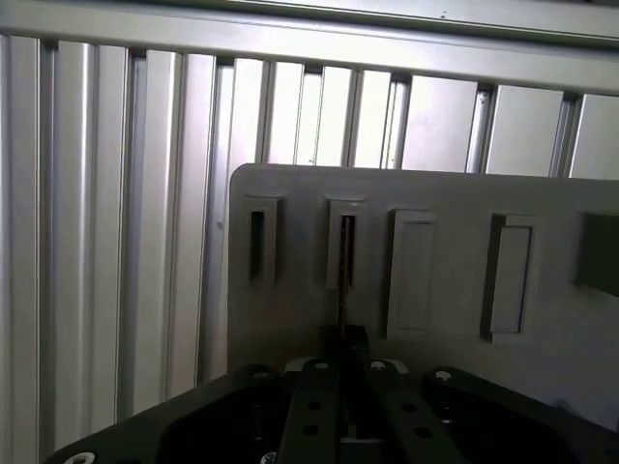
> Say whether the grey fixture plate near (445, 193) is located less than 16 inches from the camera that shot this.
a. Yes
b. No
a
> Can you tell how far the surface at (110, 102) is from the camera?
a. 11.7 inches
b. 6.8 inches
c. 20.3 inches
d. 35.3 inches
b
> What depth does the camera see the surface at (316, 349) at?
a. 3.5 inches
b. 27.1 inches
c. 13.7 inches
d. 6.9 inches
d
